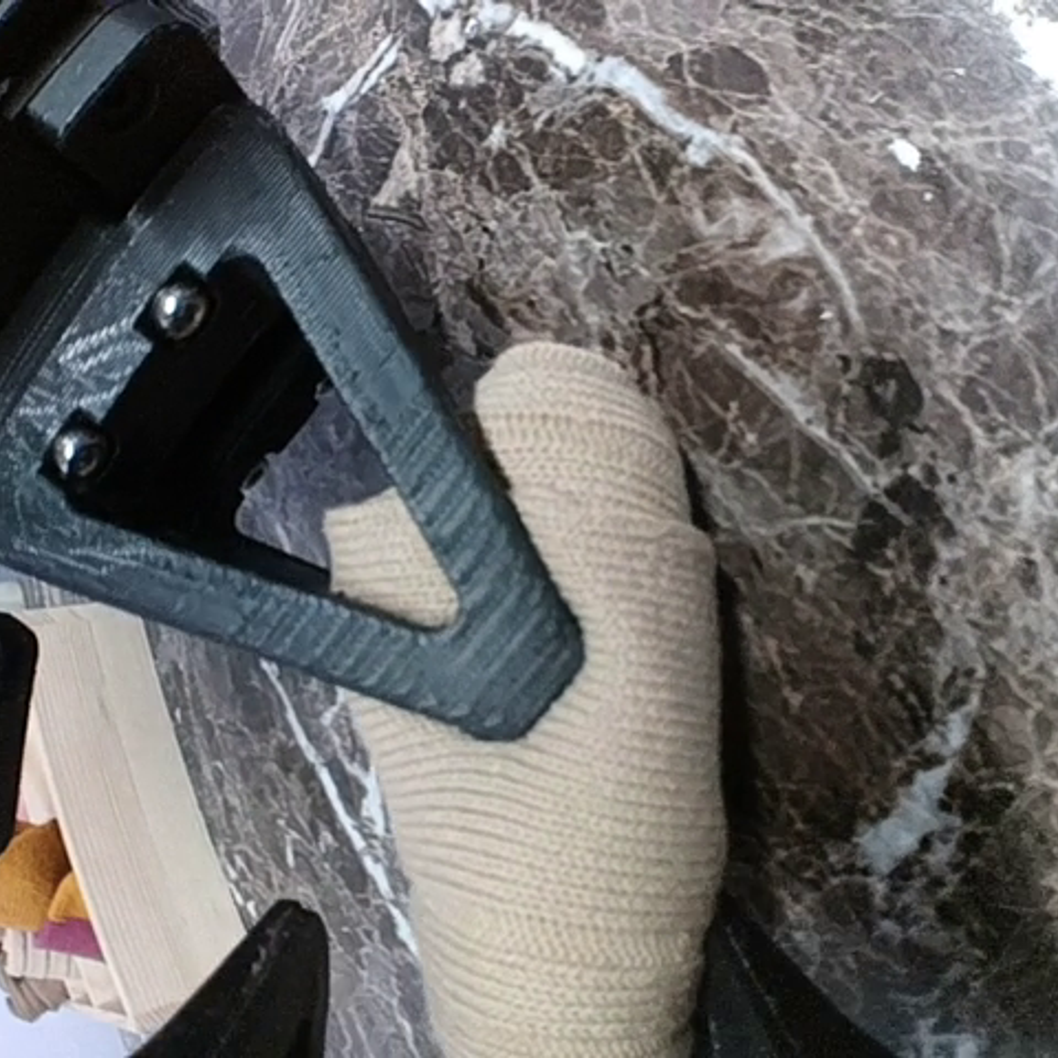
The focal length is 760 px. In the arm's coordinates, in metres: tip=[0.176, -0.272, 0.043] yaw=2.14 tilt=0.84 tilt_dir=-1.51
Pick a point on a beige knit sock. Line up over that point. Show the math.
Beige knit sock: pixel (558, 849)
Going straight down, the gripper lands at: (502, 932)
Error right in the picture ≈ 0.016 m
Error up in the picture ≈ 0.022 m
Picture right, in the arm's axes = (cos(yaw), sin(yaw)) = (cos(2.14), sin(2.14)) = (-0.539, 0.842)
Picture up, in the arm's axes = (-sin(yaw), cos(yaw)) = (-0.842, -0.539)
Move = error right × picture right + error up × picture up = 0.016 × (-0.539, 0.842) + 0.022 × (-0.842, -0.539) = (-0.027, 0.002) m
New position = tip + move = (0.176, -0.272) + (-0.027, 0.002) = (0.149, -0.270) m
Distance to move = √((-0.027)² + 0.002²) = 0.027 m
Lined up before moving (within 0.02 m)? 0.027 ≥ 0.02, so no
